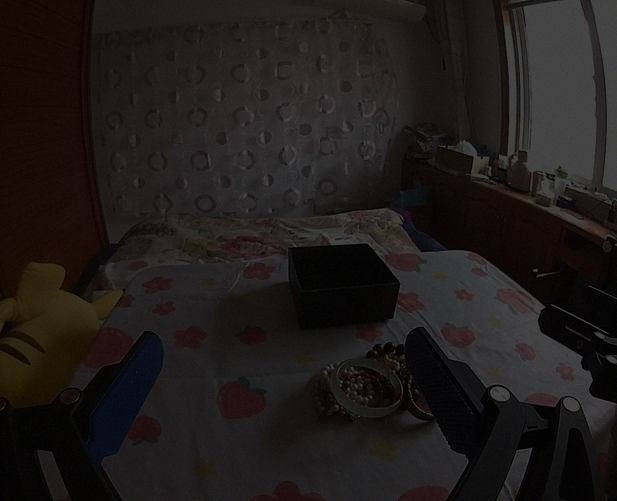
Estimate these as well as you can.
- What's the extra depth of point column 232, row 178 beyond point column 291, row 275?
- 167 cm
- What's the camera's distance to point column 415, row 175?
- 218 cm
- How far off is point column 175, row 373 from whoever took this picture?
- 28 cm
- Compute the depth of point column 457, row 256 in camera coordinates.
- 57 cm
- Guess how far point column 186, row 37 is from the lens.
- 158 cm
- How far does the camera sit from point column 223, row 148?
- 199 cm
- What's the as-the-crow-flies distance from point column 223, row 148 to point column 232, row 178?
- 23 cm
